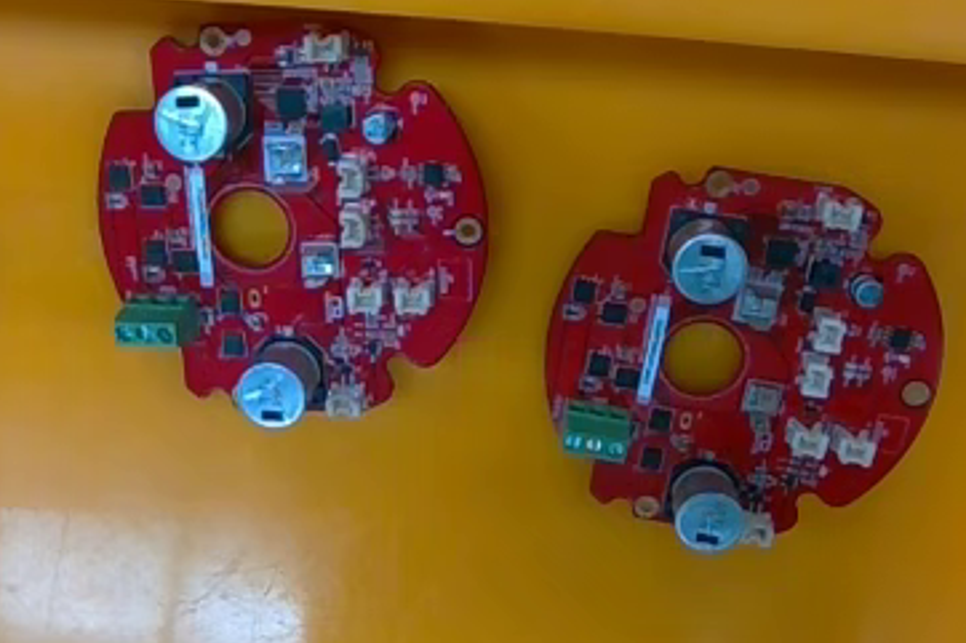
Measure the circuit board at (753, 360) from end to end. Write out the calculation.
Real size ≈ 9.1 cm
Endpoints: (572, 267), (911, 442)
Size in pixels = √((911 − 572)² + (442 − 267)²) = 382 px
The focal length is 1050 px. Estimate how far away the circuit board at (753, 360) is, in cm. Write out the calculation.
Distance from the camera = focal length × real size / size in pixels = 1050 × 9.1 / 382 = 25.0 cm
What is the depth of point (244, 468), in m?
0.273
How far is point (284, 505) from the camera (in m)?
0.277
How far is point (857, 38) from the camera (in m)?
0.170
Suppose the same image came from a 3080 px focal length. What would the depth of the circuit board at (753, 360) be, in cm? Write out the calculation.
Distance from the camera = focal length × real size / size in pixels = 3080 × 9.1 / 382 = 73.4 cm
